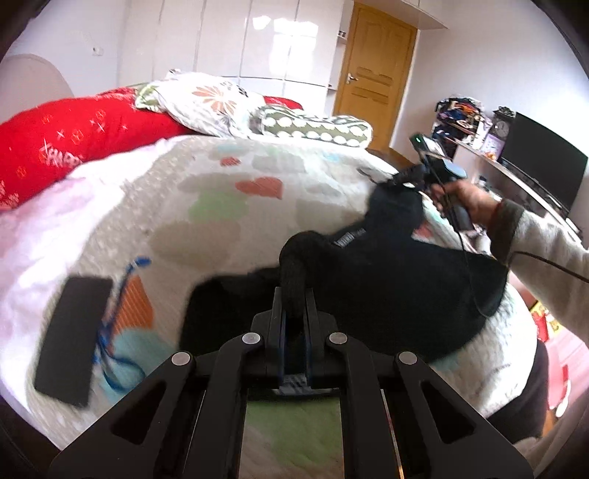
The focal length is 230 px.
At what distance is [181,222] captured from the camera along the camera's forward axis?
1.031ft

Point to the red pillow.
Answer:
[66,144]

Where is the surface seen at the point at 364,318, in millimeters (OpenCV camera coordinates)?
(63, 67, 182)

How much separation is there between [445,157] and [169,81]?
2.682 feet

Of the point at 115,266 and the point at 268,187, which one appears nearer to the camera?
the point at 115,266

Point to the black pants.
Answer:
(387, 287)

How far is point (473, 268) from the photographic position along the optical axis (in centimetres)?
27.6

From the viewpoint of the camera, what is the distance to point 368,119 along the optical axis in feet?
9.002

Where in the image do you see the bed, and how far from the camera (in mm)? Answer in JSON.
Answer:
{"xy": [206, 206], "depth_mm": 353}

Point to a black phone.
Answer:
[74,335]

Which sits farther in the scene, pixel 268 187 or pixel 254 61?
pixel 254 61

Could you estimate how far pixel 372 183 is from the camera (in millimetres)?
525

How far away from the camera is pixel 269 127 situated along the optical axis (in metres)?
0.699

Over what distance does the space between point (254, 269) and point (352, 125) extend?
2.339ft

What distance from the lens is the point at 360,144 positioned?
2.532 ft

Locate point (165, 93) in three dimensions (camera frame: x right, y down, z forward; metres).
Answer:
(-0.391, -0.458, 0.514)

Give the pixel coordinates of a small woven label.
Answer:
[348,238]

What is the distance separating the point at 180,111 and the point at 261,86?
163.0 centimetres

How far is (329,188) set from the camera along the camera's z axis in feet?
1.544

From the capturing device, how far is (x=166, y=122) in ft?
1.916

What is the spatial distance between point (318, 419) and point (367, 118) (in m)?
3.365
